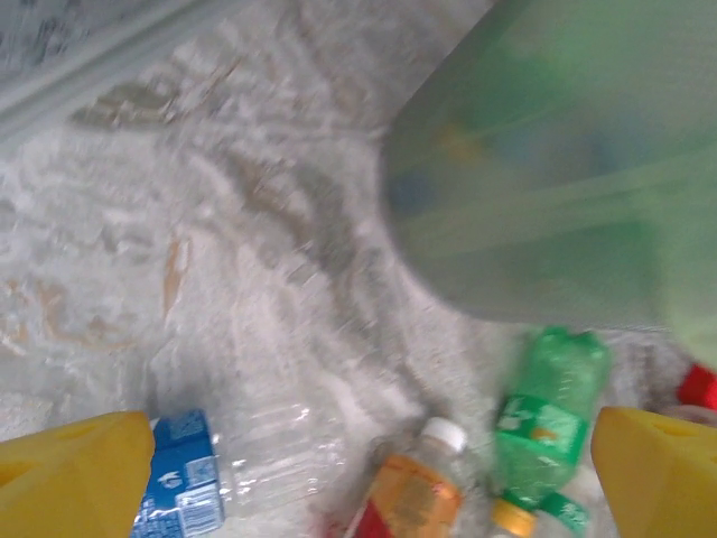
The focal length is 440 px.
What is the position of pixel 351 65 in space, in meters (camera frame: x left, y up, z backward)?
(0.010, 0.163, -0.351)

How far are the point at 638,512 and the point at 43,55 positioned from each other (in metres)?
0.387

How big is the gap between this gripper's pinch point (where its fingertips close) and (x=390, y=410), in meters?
0.247

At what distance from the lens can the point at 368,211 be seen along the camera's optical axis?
1.120ft

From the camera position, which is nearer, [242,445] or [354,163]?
[242,445]

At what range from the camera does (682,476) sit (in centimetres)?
6.8

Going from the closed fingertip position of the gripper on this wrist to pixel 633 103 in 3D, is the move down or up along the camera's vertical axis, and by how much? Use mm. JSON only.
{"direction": "up", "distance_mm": 85}

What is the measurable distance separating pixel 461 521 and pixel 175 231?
302 millimetres

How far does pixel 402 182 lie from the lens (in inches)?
11.90

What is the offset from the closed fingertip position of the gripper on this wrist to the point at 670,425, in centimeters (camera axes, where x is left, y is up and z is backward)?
(-5.5, 0.6, 1.2)

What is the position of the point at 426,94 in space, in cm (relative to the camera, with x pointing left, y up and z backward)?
(-4.1, 11.4, -28.5)

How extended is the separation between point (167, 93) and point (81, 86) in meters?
0.051

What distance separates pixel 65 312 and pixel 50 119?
119 millimetres

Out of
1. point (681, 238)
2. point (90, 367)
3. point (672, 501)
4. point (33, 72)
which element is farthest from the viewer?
point (33, 72)

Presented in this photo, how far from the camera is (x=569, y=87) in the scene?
15.7cm

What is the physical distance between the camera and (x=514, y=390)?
362 mm

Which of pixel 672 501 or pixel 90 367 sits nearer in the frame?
pixel 672 501

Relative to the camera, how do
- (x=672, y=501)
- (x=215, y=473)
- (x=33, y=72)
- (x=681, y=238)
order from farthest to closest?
(x=33, y=72) → (x=215, y=473) → (x=681, y=238) → (x=672, y=501)

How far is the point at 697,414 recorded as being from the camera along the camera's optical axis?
40.3 centimetres

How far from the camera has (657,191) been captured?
137 millimetres

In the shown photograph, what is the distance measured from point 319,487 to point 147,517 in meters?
0.123

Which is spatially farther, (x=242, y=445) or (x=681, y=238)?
(x=242, y=445)

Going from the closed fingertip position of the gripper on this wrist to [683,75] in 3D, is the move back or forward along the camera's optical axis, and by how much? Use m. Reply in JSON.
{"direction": "forward", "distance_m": 0.024}

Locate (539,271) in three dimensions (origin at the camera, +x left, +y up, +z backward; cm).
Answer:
(-9.0, -0.1, -22.6)

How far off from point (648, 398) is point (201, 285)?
0.434 meters

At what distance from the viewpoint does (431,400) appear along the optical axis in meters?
0.342

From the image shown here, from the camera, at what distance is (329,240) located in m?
0.327
